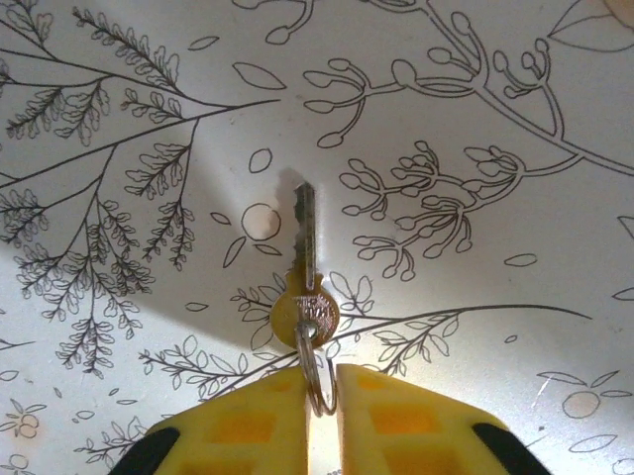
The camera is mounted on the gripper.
the leaf-printed tablecloth at (476, 147) z-depth (mm) = 80
point (307, 255) observed depth (mm) = 90
camera range to point (101, 230) (mm) = 93
est. distance point (44, 343) to the leaf-printed tablecloth at (476, 147) (mm) = 119
range to point (240, 157) (mm) = 85
range to point (41, 235) (mm) = 94
depth to point (44, 343) (mm) = 103
